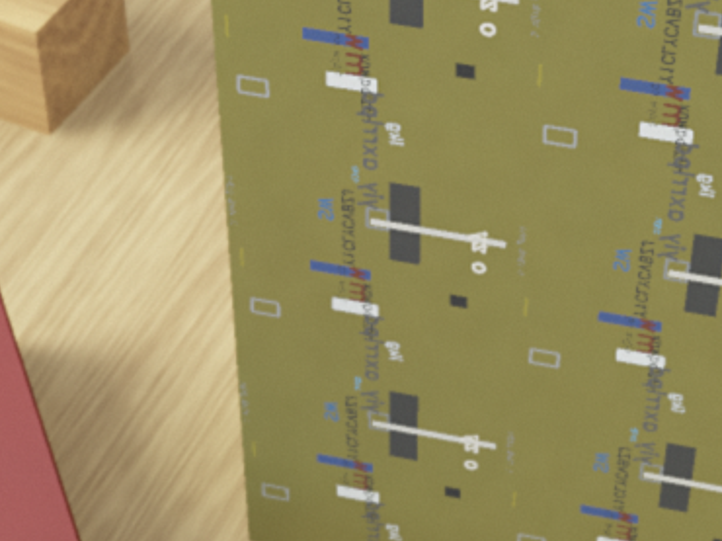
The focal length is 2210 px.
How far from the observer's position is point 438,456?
41.5cm

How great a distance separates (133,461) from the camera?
1.524 feet

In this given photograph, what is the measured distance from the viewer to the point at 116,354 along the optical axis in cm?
48.7

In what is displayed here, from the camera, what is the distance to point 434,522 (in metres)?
0.43

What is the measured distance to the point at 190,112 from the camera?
546 mm

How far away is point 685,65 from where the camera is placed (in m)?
0.34

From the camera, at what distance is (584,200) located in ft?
1.19

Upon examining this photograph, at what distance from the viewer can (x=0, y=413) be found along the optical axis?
17.08 inches

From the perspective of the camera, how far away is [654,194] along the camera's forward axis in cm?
35.7

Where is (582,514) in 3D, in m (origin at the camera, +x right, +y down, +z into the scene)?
(0.042, 0.046, 0.416)
